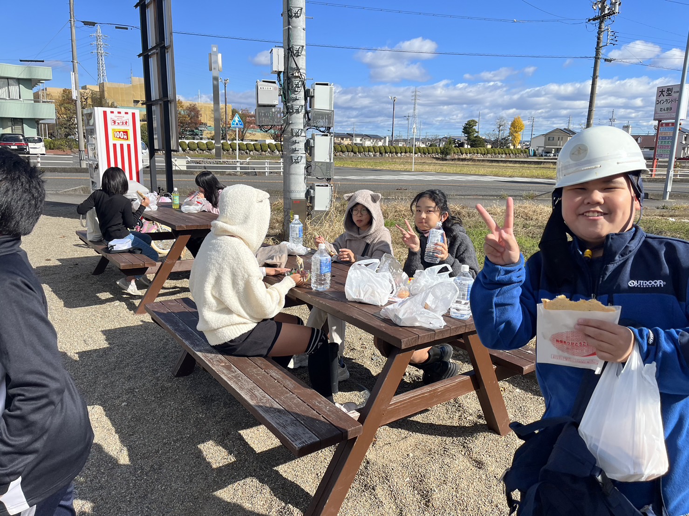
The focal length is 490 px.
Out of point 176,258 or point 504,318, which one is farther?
point 176,258

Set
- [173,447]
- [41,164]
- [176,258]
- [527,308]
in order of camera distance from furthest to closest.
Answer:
[41,164], [176,258], [173,447], [527,308]

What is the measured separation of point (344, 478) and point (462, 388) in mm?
997

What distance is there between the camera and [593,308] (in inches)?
49.1

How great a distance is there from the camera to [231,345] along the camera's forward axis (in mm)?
2900

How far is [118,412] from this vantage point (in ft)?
10.8

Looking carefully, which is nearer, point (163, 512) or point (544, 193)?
point (163, 512)

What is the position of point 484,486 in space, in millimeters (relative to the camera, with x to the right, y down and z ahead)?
(724, 1188, 2551)

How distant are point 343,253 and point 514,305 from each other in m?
2.61

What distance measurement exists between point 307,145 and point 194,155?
1274 inches

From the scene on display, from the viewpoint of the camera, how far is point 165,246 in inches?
322

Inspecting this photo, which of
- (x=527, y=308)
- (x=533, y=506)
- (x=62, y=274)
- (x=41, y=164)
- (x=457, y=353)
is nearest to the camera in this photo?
(x=533, y=506)

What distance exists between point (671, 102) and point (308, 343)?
2022 centimetres

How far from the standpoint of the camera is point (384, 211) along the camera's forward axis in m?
9.80

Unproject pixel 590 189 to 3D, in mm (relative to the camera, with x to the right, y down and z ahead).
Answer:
(678, -189, 1357)

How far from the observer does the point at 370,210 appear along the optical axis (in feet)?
13.1

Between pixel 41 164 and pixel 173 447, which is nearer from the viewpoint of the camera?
pixel 173 447

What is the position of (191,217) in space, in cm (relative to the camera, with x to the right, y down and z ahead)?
(-181, -48, 582)

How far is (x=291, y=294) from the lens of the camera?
3.35 metres

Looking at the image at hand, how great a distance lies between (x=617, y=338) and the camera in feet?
3.97

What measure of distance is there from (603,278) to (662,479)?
53 centimetres

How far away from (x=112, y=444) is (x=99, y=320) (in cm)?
231

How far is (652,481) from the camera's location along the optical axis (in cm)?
129
